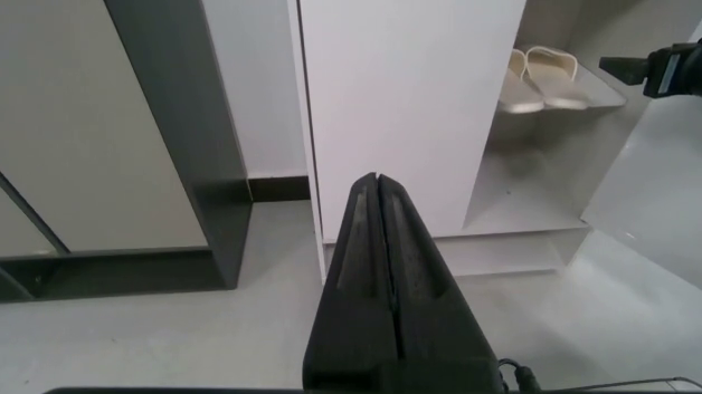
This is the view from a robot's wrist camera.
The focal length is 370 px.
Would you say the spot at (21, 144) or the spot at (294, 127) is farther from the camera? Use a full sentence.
Of the spot at (21, 144) and the spot at (294, 127), the camera is farther from the spot at (294, 127).

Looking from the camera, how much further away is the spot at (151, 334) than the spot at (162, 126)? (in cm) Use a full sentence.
Depth-wise, the spot at (151, 334) exceeds the spot at (162, 126) by 17.9 centimetres.

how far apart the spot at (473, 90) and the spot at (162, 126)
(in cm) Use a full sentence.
The spot at (162, 126) lies at a distance from the spot at (473, 90) of about 37.7 centimetres.

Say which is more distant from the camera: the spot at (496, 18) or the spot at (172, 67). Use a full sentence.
Of the pair the spot at (496, 18) and the spot at (172, 67), the one farther out is the spot at (172, 67).

